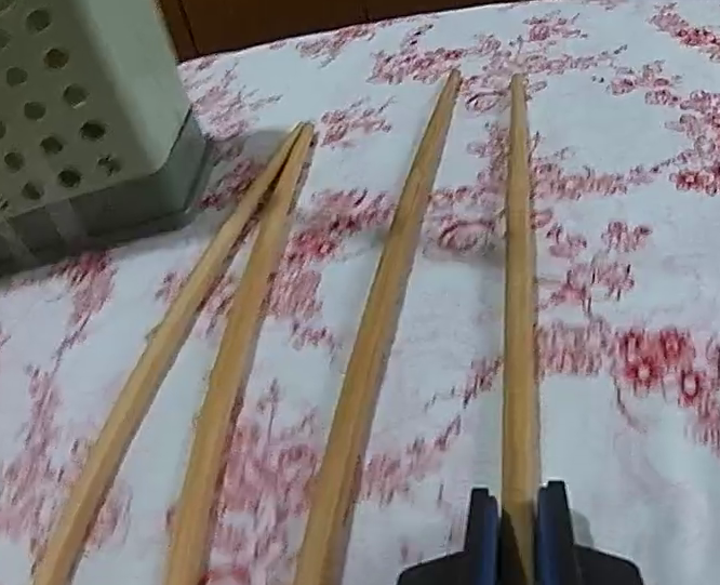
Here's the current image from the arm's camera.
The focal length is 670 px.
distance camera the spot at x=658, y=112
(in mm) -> The camera sees the spot at x=658, y=112 at a depth of 211 mm.
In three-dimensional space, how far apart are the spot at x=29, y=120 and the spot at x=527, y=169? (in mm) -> The straight-line distance between the spot at x=29, y=120 and the spot at x=527, y=169 is 165 mm.
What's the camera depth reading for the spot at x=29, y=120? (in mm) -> The image puts the spot at x=29, y=120 at a depth of 198 mm.
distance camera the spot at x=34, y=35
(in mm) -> The image puts the spot at x=34, y=35 at a depth of 176 mm.
